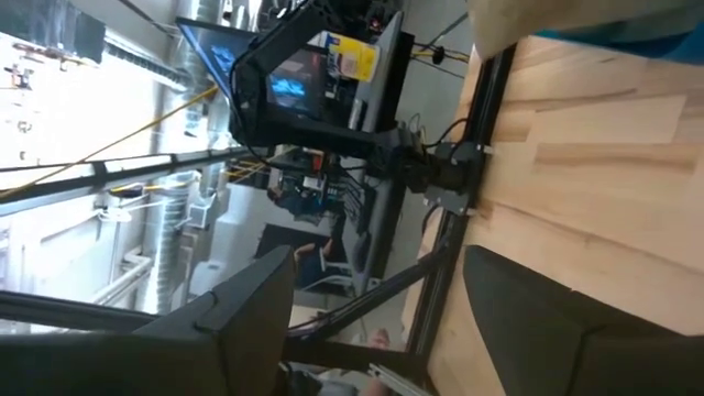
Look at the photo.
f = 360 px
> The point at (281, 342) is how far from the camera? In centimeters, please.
9
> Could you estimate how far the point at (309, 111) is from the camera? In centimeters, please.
126
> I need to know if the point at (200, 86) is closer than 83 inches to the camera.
No.
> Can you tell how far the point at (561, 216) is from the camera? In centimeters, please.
40
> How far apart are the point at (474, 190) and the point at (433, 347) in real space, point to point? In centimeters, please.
29
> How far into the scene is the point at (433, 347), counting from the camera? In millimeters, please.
649
